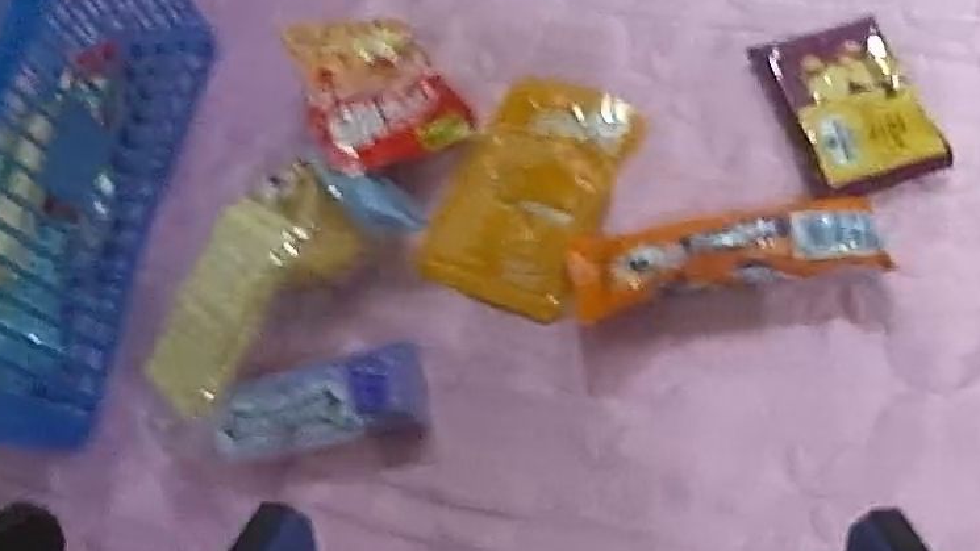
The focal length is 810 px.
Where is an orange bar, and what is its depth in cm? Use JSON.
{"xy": [728, 246], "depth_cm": 25.2}
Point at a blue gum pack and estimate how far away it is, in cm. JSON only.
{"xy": [326, 404], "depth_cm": 26.4}
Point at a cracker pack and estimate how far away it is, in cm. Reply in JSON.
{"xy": [228, 289], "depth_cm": 27.4}
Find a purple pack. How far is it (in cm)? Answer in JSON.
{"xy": [849, 105], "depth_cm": 27.0}
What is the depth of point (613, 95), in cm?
30.6
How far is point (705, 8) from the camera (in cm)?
31.2
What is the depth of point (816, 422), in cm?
25.0
